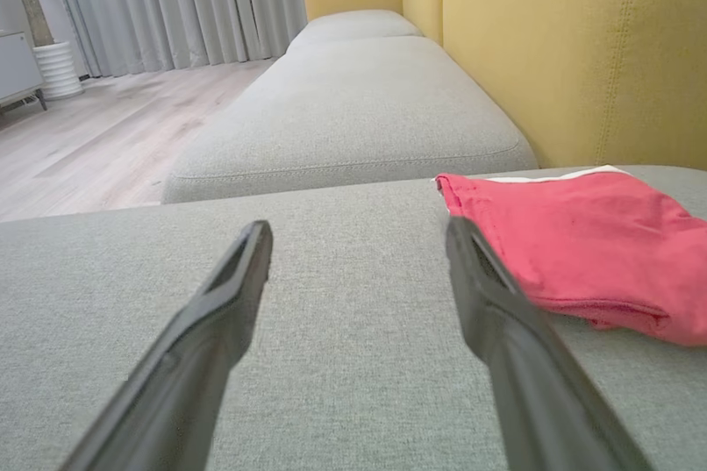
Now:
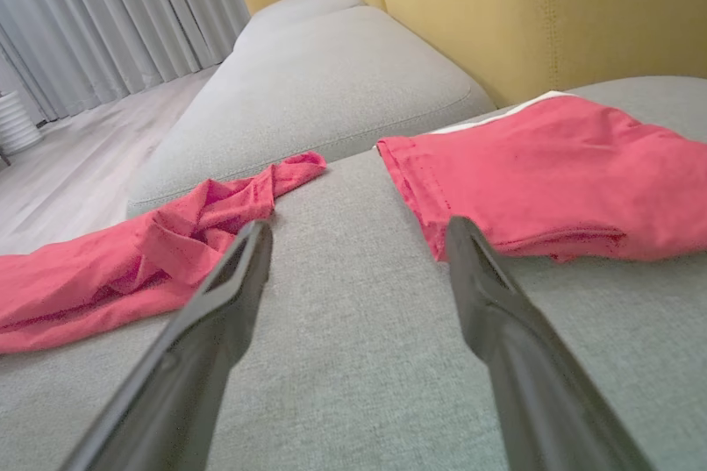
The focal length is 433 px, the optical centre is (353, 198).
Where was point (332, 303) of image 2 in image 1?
[375, 317]
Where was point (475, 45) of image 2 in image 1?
[529, 100]
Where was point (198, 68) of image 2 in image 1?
[245, 59]
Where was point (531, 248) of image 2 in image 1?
[575, 309]
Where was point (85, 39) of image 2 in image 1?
[145, 8]
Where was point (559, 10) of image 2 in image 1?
[621, 87]
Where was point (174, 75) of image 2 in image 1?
[220, 60]
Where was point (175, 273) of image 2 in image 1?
hidden
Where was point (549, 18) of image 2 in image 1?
[610, 93]
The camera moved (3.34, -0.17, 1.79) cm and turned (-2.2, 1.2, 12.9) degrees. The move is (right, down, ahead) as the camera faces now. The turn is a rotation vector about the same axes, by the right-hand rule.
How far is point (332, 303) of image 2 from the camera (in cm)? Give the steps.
In image 1: (375, 317)
Lens distortion: small
With the camera's turn undone = (375, 317) rotated by (2.2, -1.2, -12.9) degrees = (390, 292)
Parallax in x = 390 − 332 = 58 px
Pixels from centre = 390 − 353 = 37 px
Depth = (focal length × move right − pixels from centre × move ahead) / parallax = (433 × 3.34 − 37 × 1.79) / 58 = (1446.22 − 66.23) / 58 = 1379.99 / 58 = 23.8 cm
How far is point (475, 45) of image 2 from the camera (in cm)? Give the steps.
In image 1: (529, 100)
Lens distortion: small
With the camera's turn undone = (529, 100) rotated by (2.2, -1.2, -12.9) degrees = (492, 47)
Parallax in x = 492 − 475 = 17 px
Pixels from centre = 492 − 353 = 139 px
Depth = (focal length × move right − pixels from centre × move ahead) / parallax = (433 × 3.34 − 139 × 1.79) / 17 = (1446.22 − 248.81) / 17 = 1197.41 / 17 = 70.4 cm
